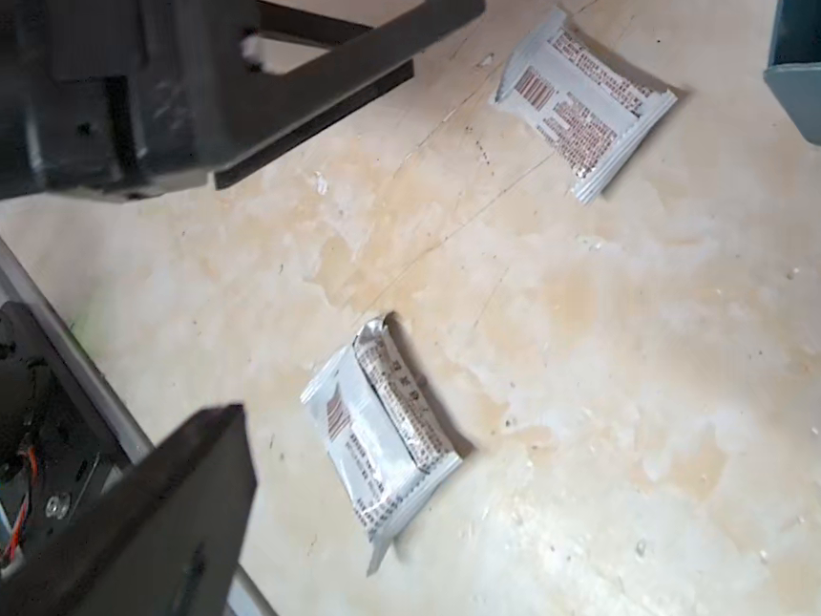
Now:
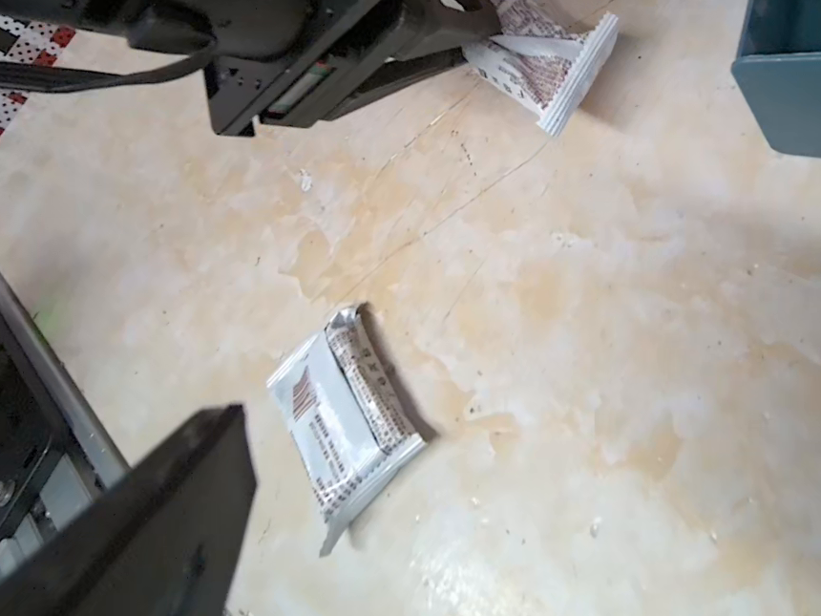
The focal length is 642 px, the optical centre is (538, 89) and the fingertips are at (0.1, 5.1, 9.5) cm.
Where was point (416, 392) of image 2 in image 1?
[450, 404]
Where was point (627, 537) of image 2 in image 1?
[674, 556]
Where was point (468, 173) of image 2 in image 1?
[485, 173]
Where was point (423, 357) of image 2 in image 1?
[454, 369]
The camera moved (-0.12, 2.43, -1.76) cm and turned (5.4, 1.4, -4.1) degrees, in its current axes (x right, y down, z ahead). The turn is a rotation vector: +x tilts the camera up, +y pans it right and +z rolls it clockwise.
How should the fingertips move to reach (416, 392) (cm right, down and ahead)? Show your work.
Same point in image 1: (450, 404)
Lens distortion: small
With the camera's turn undone = (450, 404) rotated by (-5.4, -1.4, 4.1) degrees = (403, 476)
Disparity in y = 476 - 392 = 84 px
Pixels from centre = 476 - 89 = 387 px
Depth = (focal length · move down - pixels from centre · move ahead) / disparity = (642 · 2.43 - 387 · (-1.76)) / 84 = (1560.06 - (-681.12)) / 84 = 2241.18 / 84 = 26.7 cm
Right of the camera ≈ -5.1 cm
Down from the camera ≈ 11.8 cm
Offset = (right, down, depth) - fingertips = (-5.1, 11.8, 26.7) - (0.1, 5.1, 9.5) = (-5.2, 6.7, 17.2) cm
Between the fingers? no
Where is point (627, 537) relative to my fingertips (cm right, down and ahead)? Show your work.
Same point in image 1: (674, 556)
Lens distortion: small
With the camera's turn undone = (674, 556) rotated by (-5.4, -1.4, 4.1) degrees = (629, 662)
Disparity in y = 662 - 537 = 125 px
Pixels from centre = 662 - 89 = 573 px
Depth = (focal length · move down - pixels from centre · move ahead) / disparity = (642 · 2.43 - 573 · (-1.76)) / 125 = (1560.06 - (-1008.48)) / 125 = 2568.54 / 125 = 20.5 cm
Right of the camera ≈ 2.8 cm
Down from the camera ≈ 13.3 cm
Offset = (right, down, depth) - fingertips = (2.8, 13.3, 20.5) - (0.1, 5.1, 9.5) = (2.7, 8.2, 11.0) cm
Between the fingers? no
